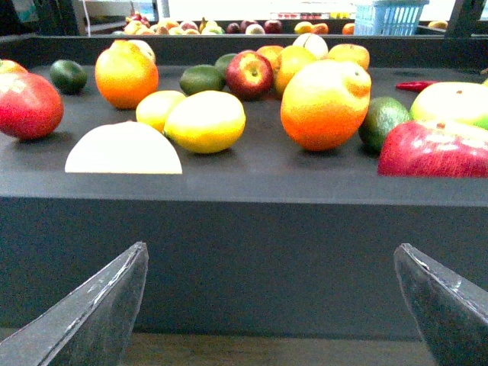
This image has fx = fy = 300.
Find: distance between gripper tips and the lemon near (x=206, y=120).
227 mm
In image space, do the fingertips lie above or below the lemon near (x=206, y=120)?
below
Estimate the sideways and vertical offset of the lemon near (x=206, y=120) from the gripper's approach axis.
left by 47 mm and down by 26 mm
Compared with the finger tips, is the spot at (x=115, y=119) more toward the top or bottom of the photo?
top
